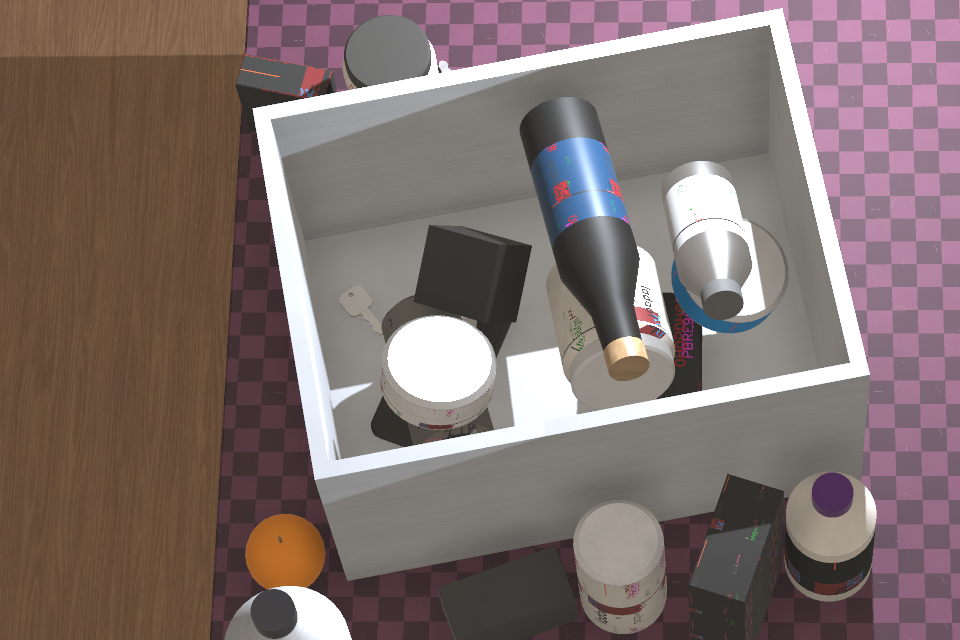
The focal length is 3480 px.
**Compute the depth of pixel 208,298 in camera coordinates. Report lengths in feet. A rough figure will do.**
12 feet

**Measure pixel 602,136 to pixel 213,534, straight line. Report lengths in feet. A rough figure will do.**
3 feet

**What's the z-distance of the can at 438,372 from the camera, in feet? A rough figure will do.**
8 feet

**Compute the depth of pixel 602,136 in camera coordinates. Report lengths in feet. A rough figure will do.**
8 feet

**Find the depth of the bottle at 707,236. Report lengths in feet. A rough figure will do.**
8 feet

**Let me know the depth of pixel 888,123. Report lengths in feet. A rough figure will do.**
9 feet

